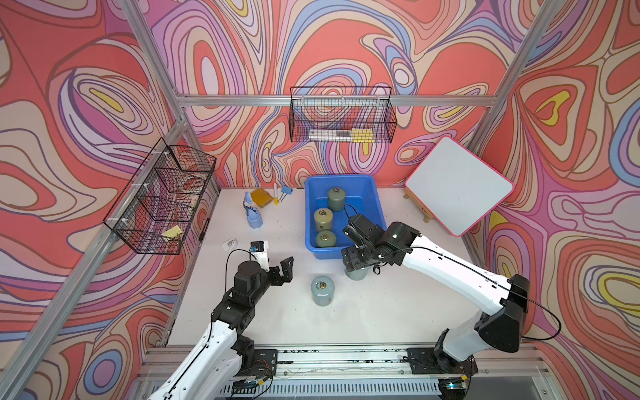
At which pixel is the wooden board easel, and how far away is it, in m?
(427, 214), 1.067 m
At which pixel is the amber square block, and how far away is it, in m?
(262, 197), 1.168 m
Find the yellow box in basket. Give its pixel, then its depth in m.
(359, 135), 0.836 m
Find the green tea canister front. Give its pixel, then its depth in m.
(324, 237), 0.925 m
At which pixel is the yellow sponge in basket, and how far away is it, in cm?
(175, 230), 72.7 cm
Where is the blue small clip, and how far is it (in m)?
(286, 190), 1.218 m
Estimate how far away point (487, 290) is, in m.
0.429
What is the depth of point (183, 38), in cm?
77.2
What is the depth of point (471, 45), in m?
0.797
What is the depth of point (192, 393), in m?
0.453
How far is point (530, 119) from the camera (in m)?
0.783
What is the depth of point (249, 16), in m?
0.743
